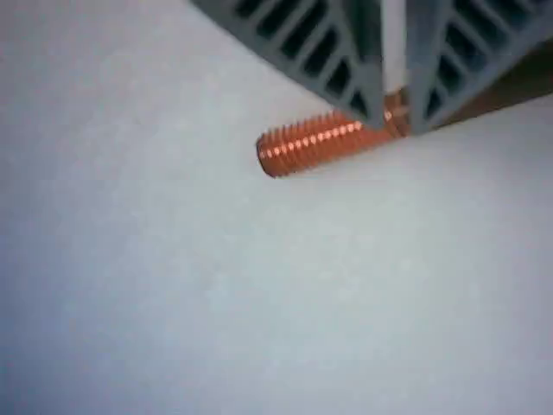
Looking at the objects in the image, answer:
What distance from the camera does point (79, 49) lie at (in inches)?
8.52

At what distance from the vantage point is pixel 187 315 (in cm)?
16.2

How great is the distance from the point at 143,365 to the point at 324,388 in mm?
72

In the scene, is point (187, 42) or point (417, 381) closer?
point (417, 381)

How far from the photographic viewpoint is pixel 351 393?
14.8 cm

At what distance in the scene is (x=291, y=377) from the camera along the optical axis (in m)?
0.151

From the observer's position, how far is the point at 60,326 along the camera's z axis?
0.162m

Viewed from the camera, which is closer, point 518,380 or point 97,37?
point 518,380

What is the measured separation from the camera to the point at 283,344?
0.156 m

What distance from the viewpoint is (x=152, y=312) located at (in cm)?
16.3

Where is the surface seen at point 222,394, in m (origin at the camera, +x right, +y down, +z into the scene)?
(-0.020, 0.072, 0.150)

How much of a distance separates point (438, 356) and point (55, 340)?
153 mm

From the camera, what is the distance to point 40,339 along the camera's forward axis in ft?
0.525

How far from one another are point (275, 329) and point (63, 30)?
0.650 feet

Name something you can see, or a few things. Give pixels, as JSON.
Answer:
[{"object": "copper bolt", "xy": [333, 138]}]

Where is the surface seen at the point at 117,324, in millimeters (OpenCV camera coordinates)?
(-66, 49, 162)
